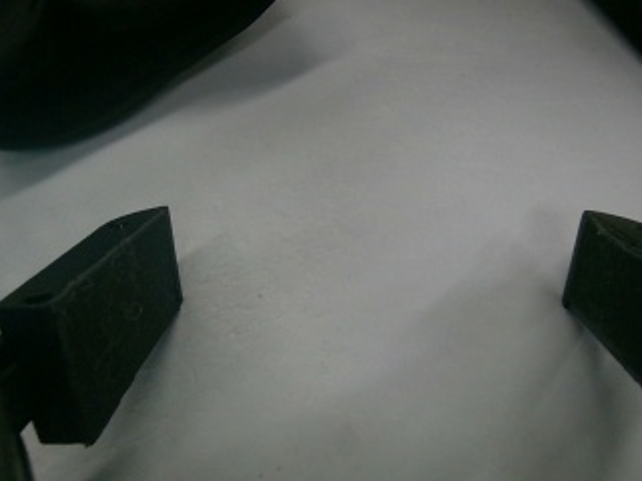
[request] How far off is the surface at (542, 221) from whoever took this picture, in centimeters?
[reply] around 10.5 centimeters
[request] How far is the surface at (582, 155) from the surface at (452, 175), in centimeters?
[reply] around 3.7 centimeters
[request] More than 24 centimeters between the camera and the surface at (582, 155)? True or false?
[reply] false
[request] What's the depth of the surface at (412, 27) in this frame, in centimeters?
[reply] around 13.4 centimeters
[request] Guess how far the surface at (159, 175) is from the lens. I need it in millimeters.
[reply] around 114 millimeters
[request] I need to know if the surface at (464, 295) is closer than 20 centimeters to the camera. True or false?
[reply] true
